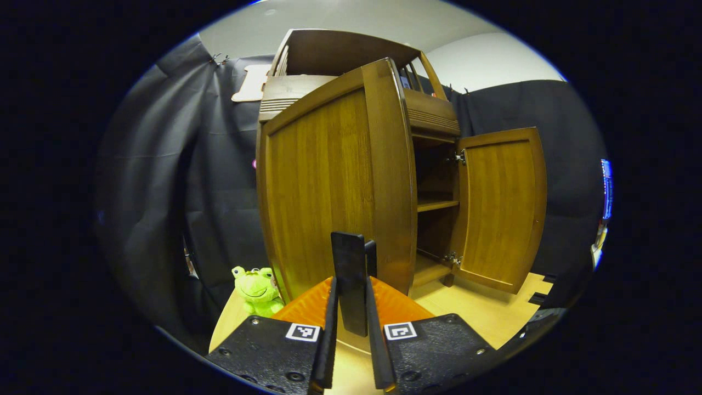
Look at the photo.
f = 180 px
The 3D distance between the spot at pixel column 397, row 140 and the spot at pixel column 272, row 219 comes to 25 cm.
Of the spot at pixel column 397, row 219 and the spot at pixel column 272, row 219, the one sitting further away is the spot at pixel column 272, row 219.
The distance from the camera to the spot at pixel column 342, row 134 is 16 cm.
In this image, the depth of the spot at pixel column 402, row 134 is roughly 12 cm.
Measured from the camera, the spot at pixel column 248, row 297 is 34 cm away.
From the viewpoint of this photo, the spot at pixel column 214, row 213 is 54 cm away.
